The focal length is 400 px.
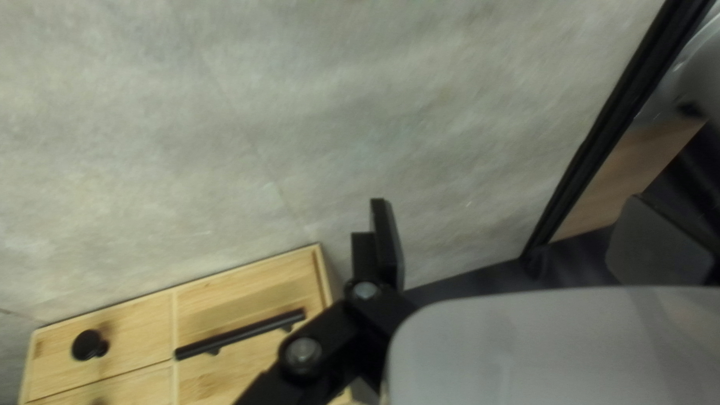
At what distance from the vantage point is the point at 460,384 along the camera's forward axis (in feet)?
0.220

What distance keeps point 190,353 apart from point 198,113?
236 millimetres

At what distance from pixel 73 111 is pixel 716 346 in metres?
0.287

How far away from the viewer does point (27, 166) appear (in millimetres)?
258

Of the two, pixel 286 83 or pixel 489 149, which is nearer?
pixel 286 83

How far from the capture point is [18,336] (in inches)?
18.78

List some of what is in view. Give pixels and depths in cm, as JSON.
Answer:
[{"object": "cabinet", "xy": [248, 293], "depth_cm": 42.7}]

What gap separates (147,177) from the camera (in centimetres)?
29.3

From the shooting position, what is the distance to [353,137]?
0.308m

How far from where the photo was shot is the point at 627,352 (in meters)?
0.069

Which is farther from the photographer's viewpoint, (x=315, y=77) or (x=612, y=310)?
(x=315, y=77)

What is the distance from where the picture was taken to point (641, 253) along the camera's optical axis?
0.452ft

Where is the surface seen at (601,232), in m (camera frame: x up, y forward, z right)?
(-0.052, 0.765, 0.463)

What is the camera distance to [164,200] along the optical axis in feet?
1.054

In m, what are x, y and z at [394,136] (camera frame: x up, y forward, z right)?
(0.054, 0.320, 0.029)

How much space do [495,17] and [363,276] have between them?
0.204 meters

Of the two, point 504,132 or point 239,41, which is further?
point 504,132

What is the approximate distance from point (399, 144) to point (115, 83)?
20.0cm
